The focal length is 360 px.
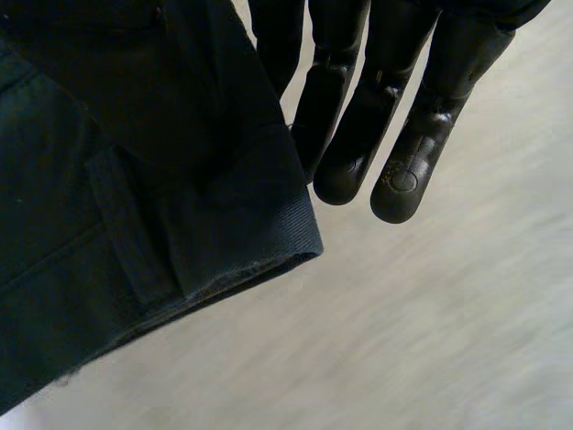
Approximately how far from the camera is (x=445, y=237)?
0.555 metres

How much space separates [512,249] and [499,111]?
0.709 ft

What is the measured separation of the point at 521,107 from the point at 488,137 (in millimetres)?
72

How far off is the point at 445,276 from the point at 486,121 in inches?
9.77

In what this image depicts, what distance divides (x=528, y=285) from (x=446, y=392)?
0.682 ft

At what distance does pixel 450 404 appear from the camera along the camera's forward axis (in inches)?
21.07

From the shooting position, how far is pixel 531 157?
0.561 meters

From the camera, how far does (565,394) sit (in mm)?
539

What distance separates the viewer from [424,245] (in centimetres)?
55.5

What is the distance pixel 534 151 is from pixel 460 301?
0.261m

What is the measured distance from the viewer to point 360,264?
0.553 metres

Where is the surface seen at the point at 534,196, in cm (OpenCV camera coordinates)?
(38.7, -2.9, 56.2)

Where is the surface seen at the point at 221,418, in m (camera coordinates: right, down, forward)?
(-0.096, 0.300, 0.529)

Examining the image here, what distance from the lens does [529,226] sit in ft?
1.841

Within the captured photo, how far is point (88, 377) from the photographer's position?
1.736 feet

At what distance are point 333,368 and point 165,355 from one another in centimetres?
25.2

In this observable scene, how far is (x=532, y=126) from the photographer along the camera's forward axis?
0.561 metres

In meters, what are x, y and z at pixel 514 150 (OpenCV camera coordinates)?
(0.356, -0.100, 0.559)
